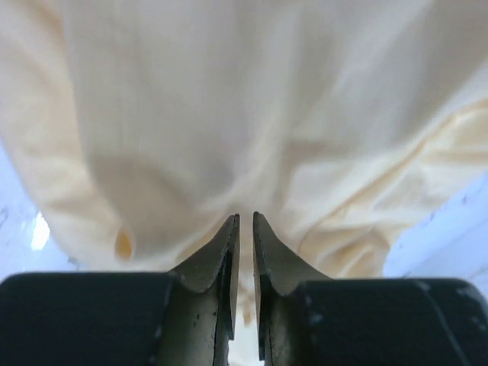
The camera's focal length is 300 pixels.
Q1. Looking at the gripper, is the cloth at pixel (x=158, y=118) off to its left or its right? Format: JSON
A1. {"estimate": "left"}

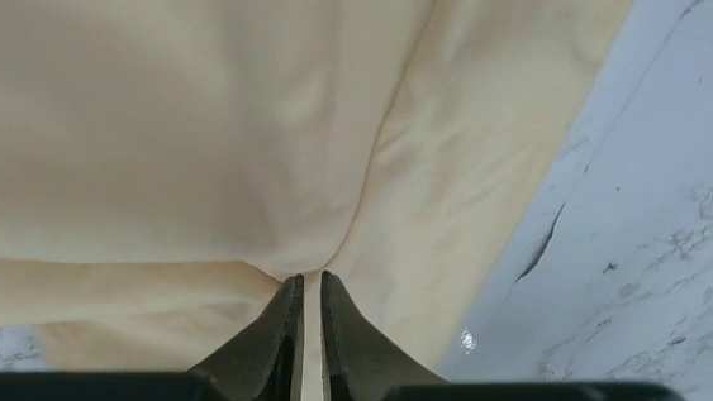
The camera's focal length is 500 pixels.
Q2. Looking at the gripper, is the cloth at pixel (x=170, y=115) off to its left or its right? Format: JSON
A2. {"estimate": "left"}

